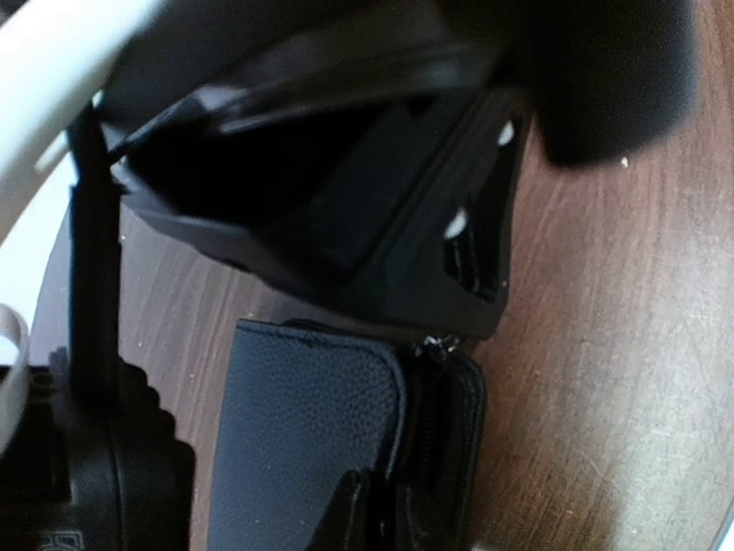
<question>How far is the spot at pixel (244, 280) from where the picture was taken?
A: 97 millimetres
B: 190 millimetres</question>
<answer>B</answer>
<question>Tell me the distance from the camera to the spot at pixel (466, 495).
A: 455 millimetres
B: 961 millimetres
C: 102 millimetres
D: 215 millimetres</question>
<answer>C</answer>
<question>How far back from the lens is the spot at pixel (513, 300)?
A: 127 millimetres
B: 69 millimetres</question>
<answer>A</answer>
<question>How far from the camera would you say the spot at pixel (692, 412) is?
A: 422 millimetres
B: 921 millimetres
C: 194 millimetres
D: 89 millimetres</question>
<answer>D</answer>
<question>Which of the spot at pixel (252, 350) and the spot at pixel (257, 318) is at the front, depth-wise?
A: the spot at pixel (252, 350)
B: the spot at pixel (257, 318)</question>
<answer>A</answer>
